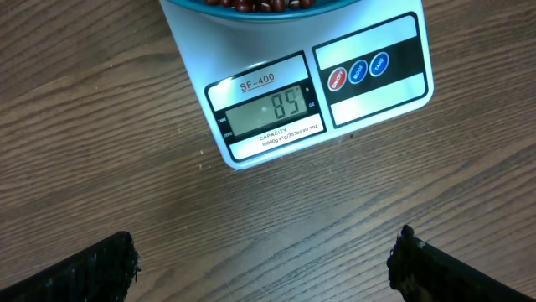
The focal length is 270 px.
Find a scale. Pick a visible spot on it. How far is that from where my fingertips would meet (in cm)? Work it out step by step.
Where the fingertips would meet: pixel (266, 248), depth ~ 9.5 cm
Scale: pixel (300, 80), depth ~ 17.7 cm
Ahead = object depth - fingertip depth = 17.7 - 9.5 = 8.2 cm
Right of the fingertips ~ 2.1 cm
Down from the fingertips ~ -8.0 cm
Distance = sqrt(ahead**2 + right**2 + down**2) = sqrt(8.2**2 + 2.1**2 + (-8.0)**2) = 11.6 cm
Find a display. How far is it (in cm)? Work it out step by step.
Pixel: (278, 107)
Edges: (229, 123), (303, 98)
Apparent span = sqrt((303 - 229)**2 + (123 - 98)**2) = 78 px
True span ~ 5.2 cm
Depth = focal length * true span / apparent span = 270 * 5.2 / 78 = 18.0 cm
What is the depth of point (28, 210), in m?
0.209
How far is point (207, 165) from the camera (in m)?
0.206
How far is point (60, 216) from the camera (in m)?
0.211
